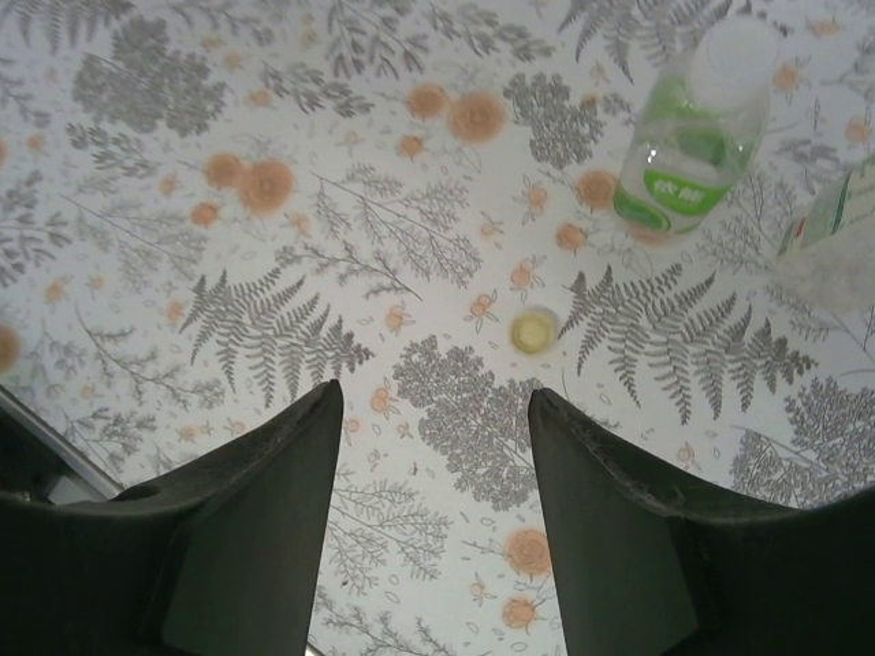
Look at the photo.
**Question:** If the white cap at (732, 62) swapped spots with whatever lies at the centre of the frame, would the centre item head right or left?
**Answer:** Right

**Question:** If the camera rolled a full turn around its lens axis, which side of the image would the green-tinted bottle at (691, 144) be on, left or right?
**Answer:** Right

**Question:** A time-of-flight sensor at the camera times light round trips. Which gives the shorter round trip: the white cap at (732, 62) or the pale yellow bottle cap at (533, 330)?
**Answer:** The white cap

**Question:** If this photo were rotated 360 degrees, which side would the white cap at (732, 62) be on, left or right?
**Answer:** Right

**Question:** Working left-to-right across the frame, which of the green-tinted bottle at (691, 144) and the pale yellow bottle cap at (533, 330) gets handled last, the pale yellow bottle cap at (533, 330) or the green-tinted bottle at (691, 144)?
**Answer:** The green-tinted bottle

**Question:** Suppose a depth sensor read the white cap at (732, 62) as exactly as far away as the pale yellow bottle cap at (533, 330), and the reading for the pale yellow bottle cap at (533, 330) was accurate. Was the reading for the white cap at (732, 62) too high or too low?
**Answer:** Too high

